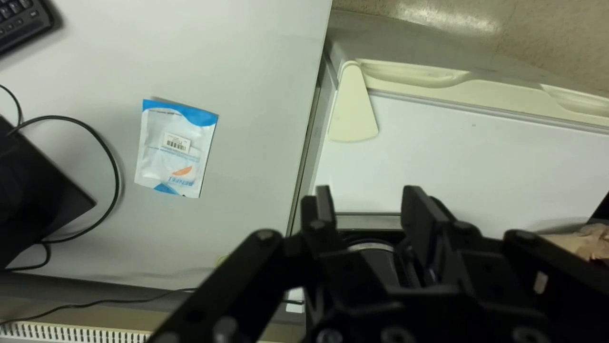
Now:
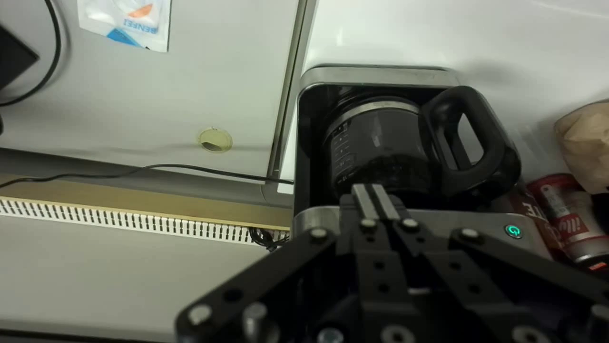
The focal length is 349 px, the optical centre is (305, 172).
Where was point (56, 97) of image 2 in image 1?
[105, 233]
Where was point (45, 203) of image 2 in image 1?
[82, 327]
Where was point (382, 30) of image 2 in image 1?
[362, 191]
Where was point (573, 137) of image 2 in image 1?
hidden
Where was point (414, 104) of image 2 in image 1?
[390, 244]
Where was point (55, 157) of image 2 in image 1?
[91, 283]
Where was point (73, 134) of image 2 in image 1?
[111, 262]
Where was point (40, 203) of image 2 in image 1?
[77, 328]
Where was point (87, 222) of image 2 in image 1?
out of view
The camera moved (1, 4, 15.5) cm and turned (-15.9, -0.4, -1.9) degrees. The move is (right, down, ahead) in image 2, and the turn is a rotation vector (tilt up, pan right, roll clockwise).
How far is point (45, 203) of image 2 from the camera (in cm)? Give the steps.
Match in image 1: (82, 327)
Lens distortion: small
With the camera's turn undone = (82, 327) rotated by (15.9, 0.4, 1.9) degrees = (99, 214)
Parallax in x = 99 - 45 = 54 px
Pixels from centre = 99 - 305 = -206 px
Depth = (focal length * move right - pixels from centre * move ahead) / parallax = (349 * 1 - (-206) * 15.5) / 54 = (349 - (-3193)) / 54 = 3542 / 54 = 65.6 cm
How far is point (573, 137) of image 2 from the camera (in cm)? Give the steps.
Match in image 1: hidden, so can't triangulate
Depth by eye ~ 46.1 cm
